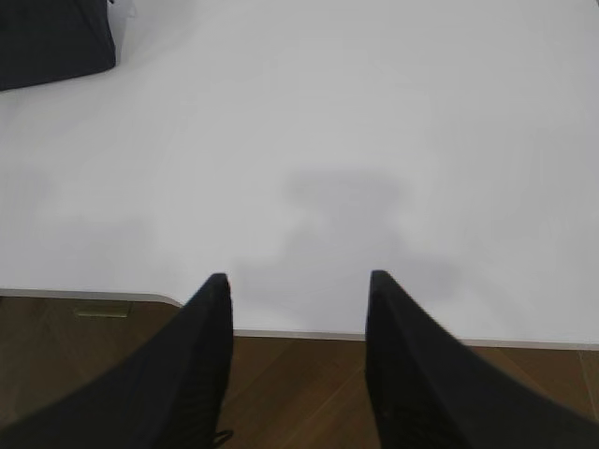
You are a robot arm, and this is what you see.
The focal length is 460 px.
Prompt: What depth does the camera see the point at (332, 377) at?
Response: 1176 mm

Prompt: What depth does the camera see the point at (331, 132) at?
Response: 443 mm

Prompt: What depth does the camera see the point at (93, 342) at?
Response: 1140 mm

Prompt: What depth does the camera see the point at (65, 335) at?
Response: 1147 mm

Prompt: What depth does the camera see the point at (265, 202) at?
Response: 402 mm

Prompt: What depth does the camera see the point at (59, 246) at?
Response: 381 mm

